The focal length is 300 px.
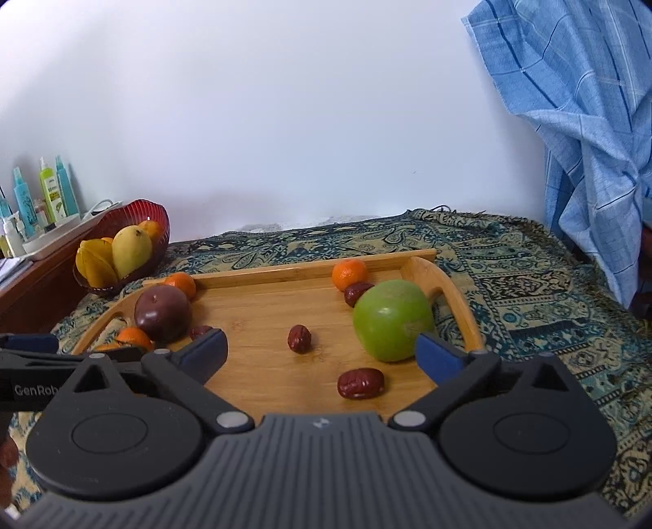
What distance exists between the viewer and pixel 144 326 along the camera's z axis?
0.254m

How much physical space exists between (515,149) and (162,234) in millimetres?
706

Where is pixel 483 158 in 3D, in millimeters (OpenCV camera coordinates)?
(327, -205, 532)

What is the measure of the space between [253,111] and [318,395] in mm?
544

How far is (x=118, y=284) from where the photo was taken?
1.349 feet

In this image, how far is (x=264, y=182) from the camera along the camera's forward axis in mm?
611

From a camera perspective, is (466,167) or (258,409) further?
(466,167)

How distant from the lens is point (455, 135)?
20.60 inches

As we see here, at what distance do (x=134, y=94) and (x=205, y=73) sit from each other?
204 mm

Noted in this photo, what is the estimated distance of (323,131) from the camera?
0.555 meters

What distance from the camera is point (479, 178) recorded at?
551 millimetres

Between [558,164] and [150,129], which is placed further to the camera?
[150,129]

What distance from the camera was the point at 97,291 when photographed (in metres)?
0.412

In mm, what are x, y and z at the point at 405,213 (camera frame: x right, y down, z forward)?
(157, -86, 556)

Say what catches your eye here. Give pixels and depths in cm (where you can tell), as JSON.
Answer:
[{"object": "blue checked cloth", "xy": [579, 122]}, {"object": "apple", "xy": [391, 320], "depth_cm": 19.5}]

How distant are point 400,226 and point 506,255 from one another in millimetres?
186

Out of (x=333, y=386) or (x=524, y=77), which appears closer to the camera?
(x=333, y=386)

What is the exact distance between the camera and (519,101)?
0.391 meters
